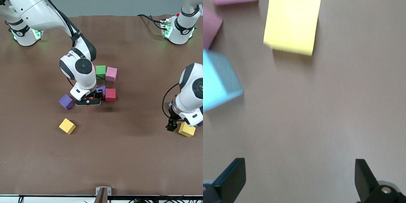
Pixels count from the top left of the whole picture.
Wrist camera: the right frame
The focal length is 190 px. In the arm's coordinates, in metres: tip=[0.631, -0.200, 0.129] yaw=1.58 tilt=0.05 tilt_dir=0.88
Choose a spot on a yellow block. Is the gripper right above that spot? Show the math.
Yellow block: at (292, 19)
Where the gripper would land: (302, 128)
Gap right in the picture ≈ -0.007 m
Gap up in the picture ≈ 0.148 m
Picture right, in the arm's axes = (cos(yaw), sin(yaw)) = (cos(1.58), sin(1.58)) = (-0.009, 1.000)
Picture up, in the arm's axes = (-sin(yaw), cos(yaw)) = (-1.000, -0.009)
Move = gap right × picture right + gap up × picture up = -0.007 × (-0.009, 1.000) + 0.148 × (-1.000, -0.009) = (-0.148, -0.008) m
Goal = tip + move = (0.631, -0.200) + (-0.148, -0.008) = (0.483, -0.208) m
Length of the move = √((-0.148)² + (-0.008)²) = 0.148 m
Lined up (within 0.02 m)? 0.148 ≥ 0.02, so no
